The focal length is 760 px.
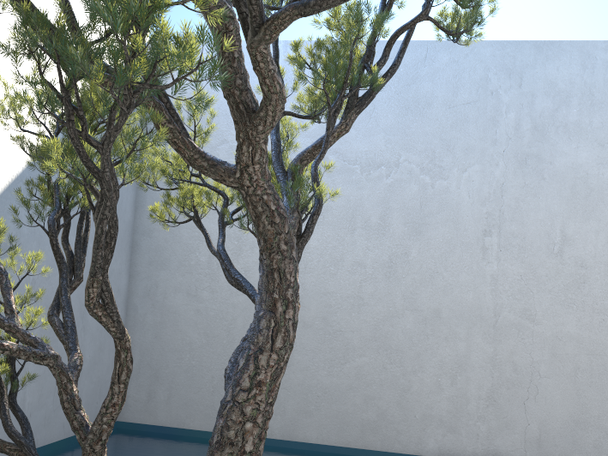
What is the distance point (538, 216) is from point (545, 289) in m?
0.47

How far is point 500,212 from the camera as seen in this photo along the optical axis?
4.98 metres

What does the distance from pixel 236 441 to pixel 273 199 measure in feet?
2.36

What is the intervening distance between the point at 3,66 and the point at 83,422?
2247 mm

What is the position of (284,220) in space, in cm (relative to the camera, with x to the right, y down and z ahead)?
(-6, -2, 229)

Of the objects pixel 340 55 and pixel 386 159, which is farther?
pixel 386 159

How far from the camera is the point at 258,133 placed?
217 centimetres

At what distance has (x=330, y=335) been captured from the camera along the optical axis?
509cm

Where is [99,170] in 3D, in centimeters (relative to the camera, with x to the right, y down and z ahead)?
(-51, -14, 190)

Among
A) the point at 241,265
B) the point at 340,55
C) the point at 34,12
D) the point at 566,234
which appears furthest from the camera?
the point at 241,265

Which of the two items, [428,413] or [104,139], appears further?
[428,413]

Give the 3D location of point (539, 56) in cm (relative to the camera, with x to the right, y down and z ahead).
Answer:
(153, -111, 503)

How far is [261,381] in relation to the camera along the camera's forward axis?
2.12 m

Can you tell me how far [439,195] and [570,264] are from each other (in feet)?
3.07

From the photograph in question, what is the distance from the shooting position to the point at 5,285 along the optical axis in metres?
2.32

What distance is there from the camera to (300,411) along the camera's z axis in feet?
16.6

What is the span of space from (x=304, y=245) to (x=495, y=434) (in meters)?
2.99

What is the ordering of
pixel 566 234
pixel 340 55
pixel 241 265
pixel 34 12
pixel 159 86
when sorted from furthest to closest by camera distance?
pixel 241 265
pixel 566 234
pixel 340 55
pixel 34 12
pixel 159 86

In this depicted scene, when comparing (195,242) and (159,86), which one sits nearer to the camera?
(159,86)

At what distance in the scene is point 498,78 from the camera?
507 centimetres

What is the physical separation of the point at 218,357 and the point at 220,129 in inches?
63.1

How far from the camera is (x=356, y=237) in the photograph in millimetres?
5129

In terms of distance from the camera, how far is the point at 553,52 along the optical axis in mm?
5021
